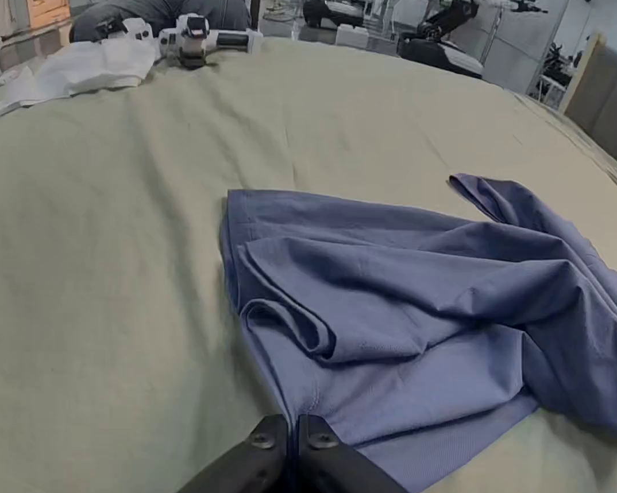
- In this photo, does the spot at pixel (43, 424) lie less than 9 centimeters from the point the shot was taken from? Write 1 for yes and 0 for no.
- 0
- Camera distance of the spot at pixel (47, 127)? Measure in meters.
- About 0.356 meters
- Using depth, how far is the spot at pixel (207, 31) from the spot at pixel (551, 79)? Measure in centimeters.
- About 361.9 centimeters
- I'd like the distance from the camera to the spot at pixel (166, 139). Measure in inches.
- About 13.7 inches
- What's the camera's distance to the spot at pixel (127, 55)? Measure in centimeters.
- About 47.2 centimeters
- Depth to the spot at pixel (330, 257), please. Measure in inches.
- About 8.5 inches
